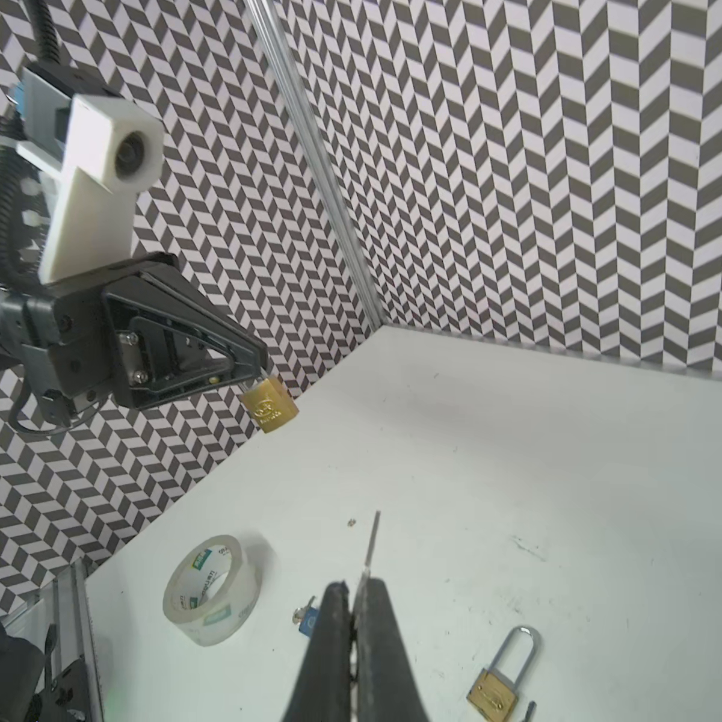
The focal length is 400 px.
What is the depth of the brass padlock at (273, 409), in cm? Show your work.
Actual span ≈ 2.4 cm
Edges: (257, 384), (283, 424)
Span in the image = sqrt((283 - 257)^2 + (424 - 384)^2) = 48 px
Distance from the camera = focal length * actual span / span in the image = 400 * 2.4 / 48 = 20.0 cm
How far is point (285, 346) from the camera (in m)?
0.85
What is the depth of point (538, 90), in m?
0.46
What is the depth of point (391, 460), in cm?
56.4
